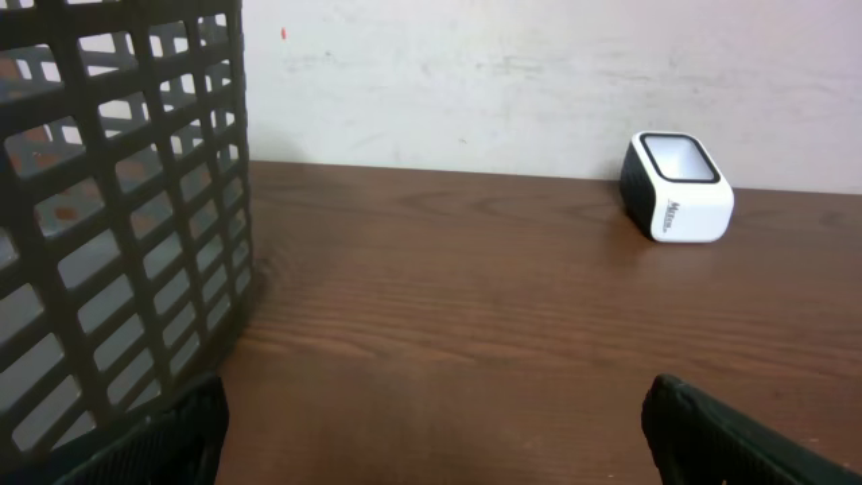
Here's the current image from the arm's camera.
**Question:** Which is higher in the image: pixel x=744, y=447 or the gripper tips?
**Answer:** the gripper tips

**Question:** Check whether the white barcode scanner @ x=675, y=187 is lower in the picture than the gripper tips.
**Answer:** no

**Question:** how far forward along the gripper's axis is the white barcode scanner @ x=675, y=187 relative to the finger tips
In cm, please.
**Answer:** 34.7

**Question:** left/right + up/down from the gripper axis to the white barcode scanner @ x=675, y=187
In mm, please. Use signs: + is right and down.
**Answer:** 243, 70

